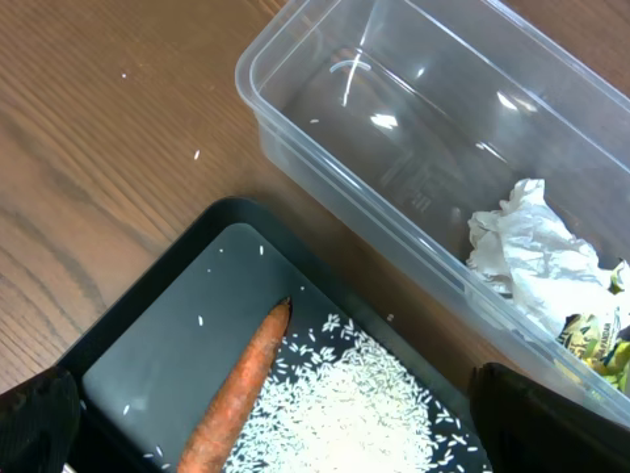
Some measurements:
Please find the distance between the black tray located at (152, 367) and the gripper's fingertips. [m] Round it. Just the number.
0.21
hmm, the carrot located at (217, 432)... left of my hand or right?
left
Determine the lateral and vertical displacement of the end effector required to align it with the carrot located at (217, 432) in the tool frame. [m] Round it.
left by 0.03 / down by 0.15
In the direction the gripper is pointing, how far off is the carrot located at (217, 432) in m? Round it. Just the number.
0.11
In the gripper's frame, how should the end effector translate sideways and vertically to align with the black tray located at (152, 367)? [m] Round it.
left by 0.08 / down by 0.13
